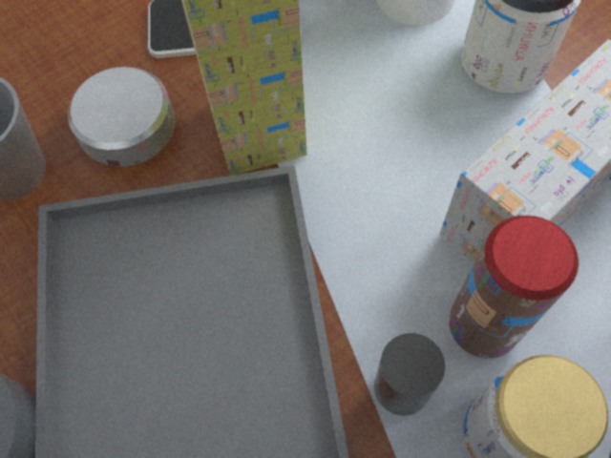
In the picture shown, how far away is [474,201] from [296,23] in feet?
0.55

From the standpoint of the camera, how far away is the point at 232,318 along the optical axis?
500 millimetres

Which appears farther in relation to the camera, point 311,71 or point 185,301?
point 311,71

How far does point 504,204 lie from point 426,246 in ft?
0.34

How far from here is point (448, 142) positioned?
0.57 m

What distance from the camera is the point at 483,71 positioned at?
22.35 inches

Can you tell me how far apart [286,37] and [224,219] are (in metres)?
0.17

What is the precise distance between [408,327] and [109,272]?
0.24 metres

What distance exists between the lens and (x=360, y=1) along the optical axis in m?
0.64

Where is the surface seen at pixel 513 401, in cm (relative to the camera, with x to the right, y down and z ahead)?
(11.6, 9.6, 36.8)

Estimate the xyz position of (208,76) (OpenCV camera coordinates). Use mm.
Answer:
(-65, -102, 441)

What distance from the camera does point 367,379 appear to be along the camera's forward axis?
48.0cm

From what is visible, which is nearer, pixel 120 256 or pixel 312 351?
pixel 312 351

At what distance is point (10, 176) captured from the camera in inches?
20.46

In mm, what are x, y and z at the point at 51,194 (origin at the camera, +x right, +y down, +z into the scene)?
(-214, -29, 557)

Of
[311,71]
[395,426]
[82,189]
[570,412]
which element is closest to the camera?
[570,412]

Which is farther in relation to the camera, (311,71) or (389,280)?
(311,71)

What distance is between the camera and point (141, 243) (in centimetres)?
53.0

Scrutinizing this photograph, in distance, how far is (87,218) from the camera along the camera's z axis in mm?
541

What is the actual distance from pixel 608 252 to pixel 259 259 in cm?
27.4

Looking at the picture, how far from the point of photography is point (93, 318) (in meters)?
0.50

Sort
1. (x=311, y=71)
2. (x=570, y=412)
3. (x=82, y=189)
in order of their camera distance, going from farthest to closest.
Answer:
(x=311, y=71)
(x=82, y=189)
(x=570, y=412)

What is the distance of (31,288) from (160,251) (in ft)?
0.34
